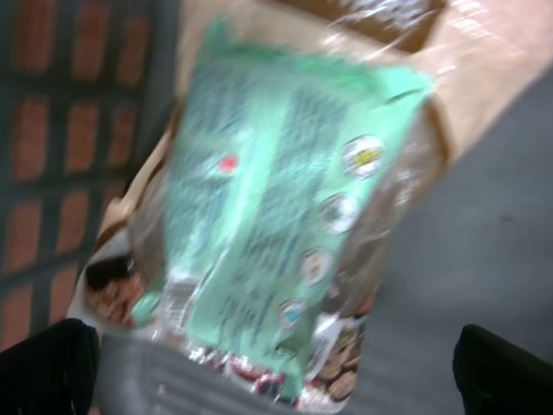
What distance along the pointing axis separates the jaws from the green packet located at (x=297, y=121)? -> Along the tool axis, the green packet located at (x=297, y=121) sits beyond the tool tip by 48 mm.
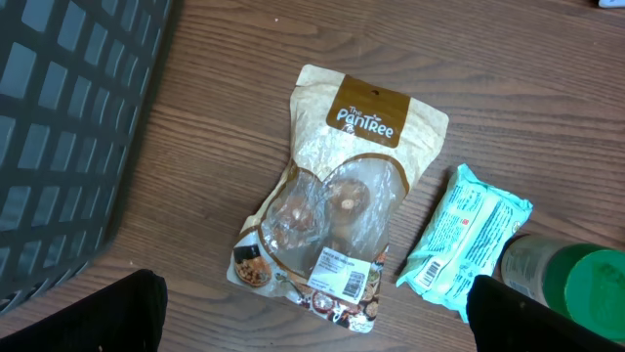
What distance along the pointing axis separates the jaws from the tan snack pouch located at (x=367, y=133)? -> Along the tool axis, the tan snack pouch located at (x=367, y=133) sits beyond the tool tip by 205 mm.
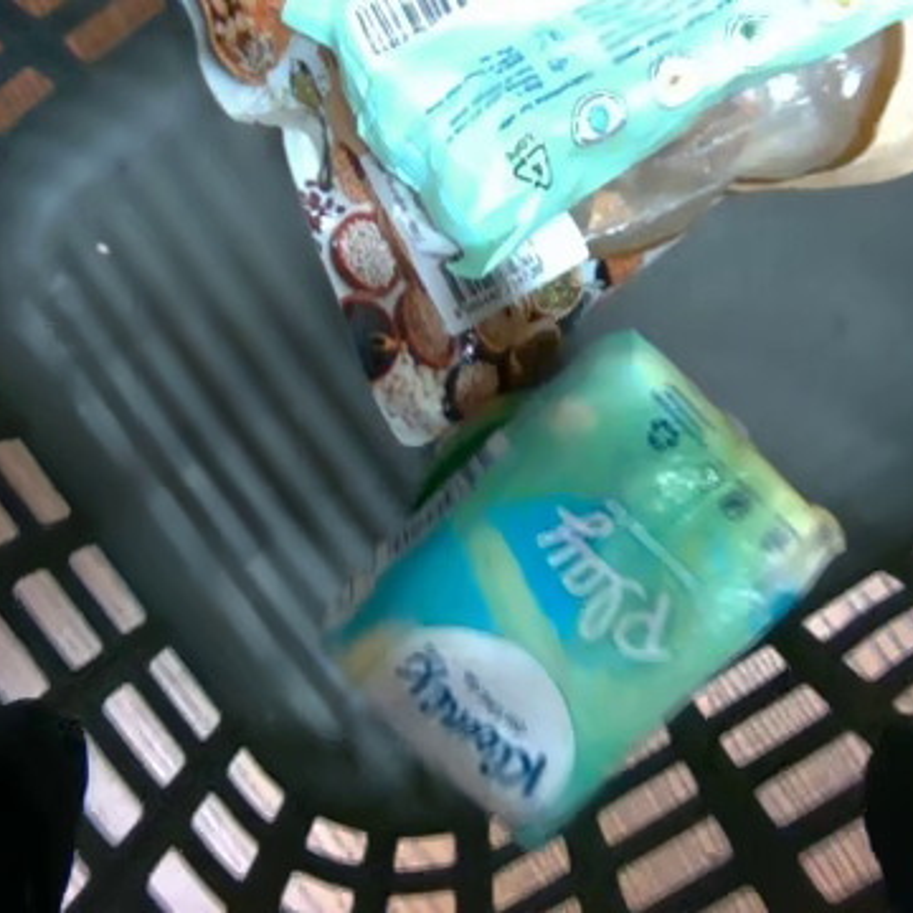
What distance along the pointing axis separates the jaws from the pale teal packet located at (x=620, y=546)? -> Along the tool axis, the pale teal packet located at (x=620, y=546) sits beyond the tool tip by 39 mm.
